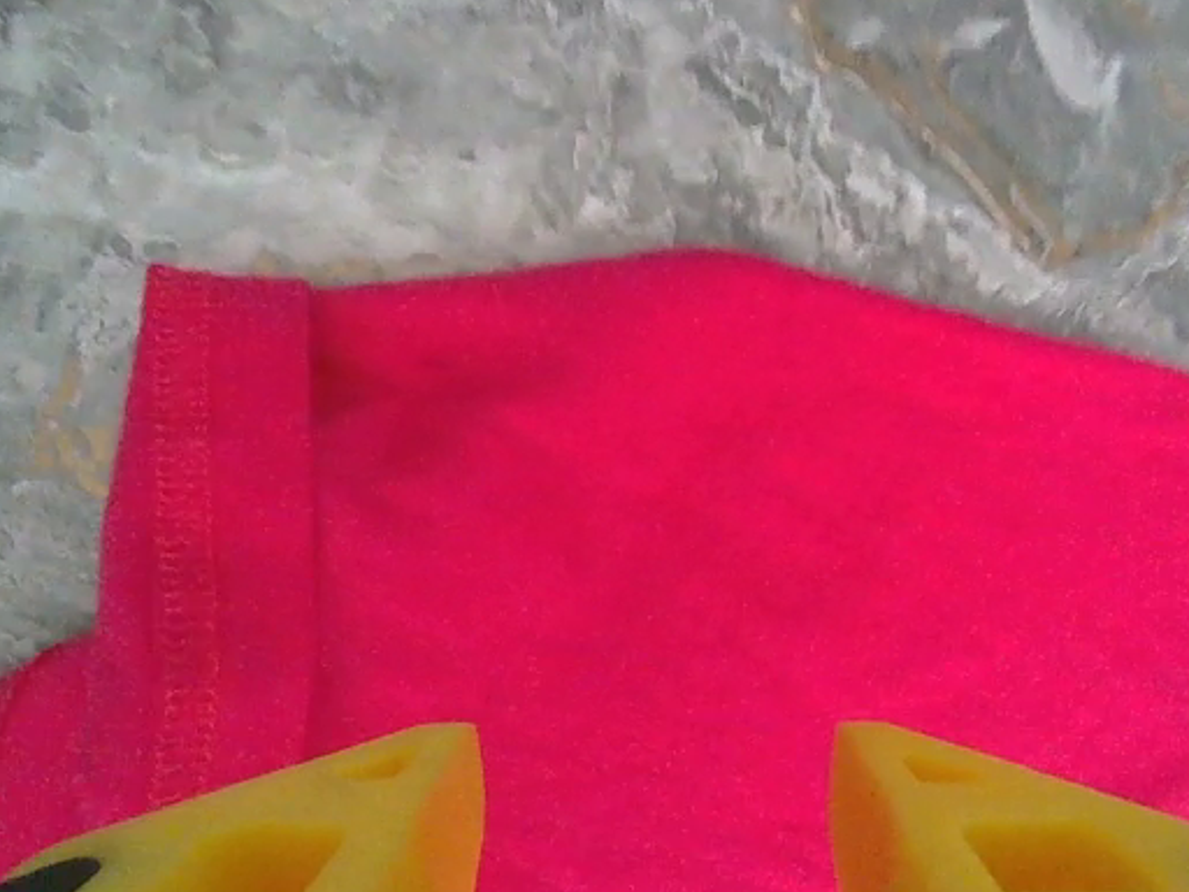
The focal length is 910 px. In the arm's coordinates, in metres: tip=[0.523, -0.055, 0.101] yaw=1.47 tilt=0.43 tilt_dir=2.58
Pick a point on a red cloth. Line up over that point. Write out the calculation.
Red cloth: pixel (653, 516)
Spot straight below the gripper: (571, 601)
Gap right in the image ≈ 0.016 m
Gap up in the image ≈ 0.015 m
Image right, in the arm's axes = (cos(yaw), sin(yaw)) = (cos(1.47), sin(1.47)) = (0.101, 0.995)
Image up, in the arm's axes = (-sin(yaw), cos(yaw)) = (-0.995, 0.101)
Move = gap right · image right + gap up · image up = 0.016 · (0.101, 0.995) + 0.015 · (-0.995, 0.101) = (-0.013, 0.017) m
Goal = tip + move = (0.523, -0.055) + (-0.013, 0.017) = (0.510, -0.038) m
Length of the move = √((-0.013)² + 0.017²) = 0.021 m
Lined up to begin with (within 0.02 m)? 0.021 ≥ 0.02, so no
